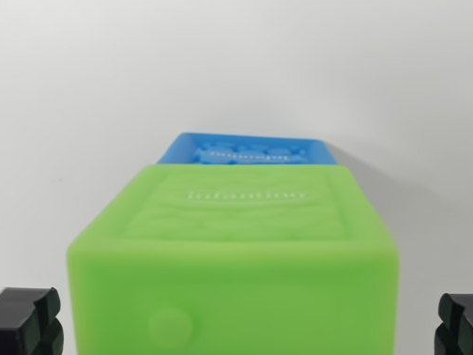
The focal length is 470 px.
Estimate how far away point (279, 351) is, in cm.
8.1
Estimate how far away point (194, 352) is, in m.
0.080
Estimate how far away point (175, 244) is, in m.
0.077
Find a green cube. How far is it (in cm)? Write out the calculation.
Position in the image: (229, 285)
Edge pixels: (70, 283), (396, 283)
Apparent span = 396 - 70 = 326 px
Real span ~ 5.3 cm
Distance = focal length * real span / apparent span = 470 * 5.3 / 326 = 7.6 cm
